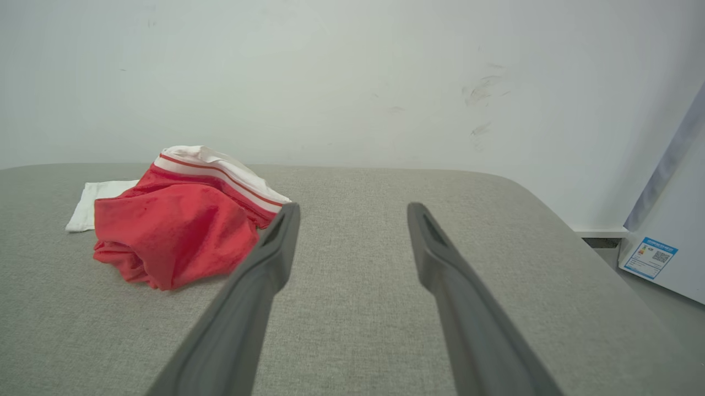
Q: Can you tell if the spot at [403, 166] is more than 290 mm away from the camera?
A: Yes
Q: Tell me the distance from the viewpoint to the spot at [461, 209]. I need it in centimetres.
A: I'd estimate 37.6 cm.
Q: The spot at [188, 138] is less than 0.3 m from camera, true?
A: No
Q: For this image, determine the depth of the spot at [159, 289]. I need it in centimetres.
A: Its depth is about 24.2 cm.
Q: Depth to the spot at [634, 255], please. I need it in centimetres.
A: Close to 69.4 cm.
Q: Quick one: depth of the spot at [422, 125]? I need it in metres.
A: Maybe 0.665 m.
